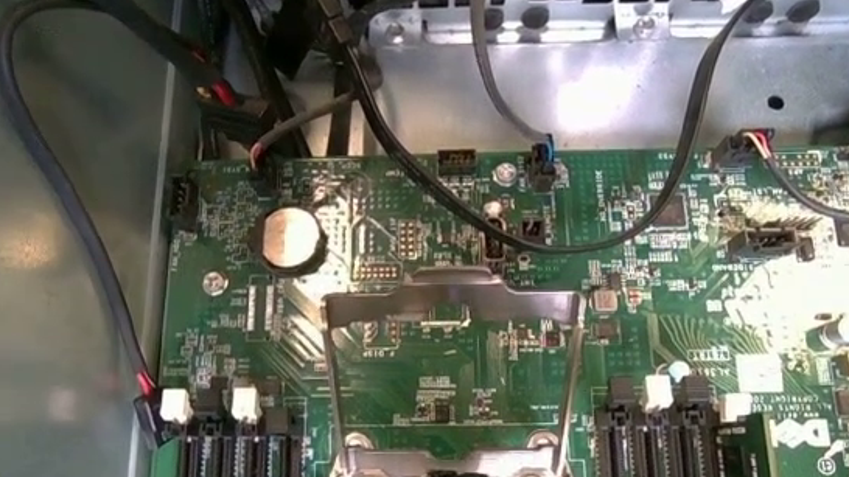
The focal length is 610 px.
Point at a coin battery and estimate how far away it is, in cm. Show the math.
Position in the image: (291, 236)
Edges: (293, 205), (293, 277)
Size in pixels = 277 - 205 = 72 px
Actual size ≈ 2.3 cm
Distance from the camera = focal length · actual size / size in pixels = 610 · 2.3 / 72 = 19.5 cm
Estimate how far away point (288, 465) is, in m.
0.180
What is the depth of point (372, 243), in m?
0.198
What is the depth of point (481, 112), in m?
0.224
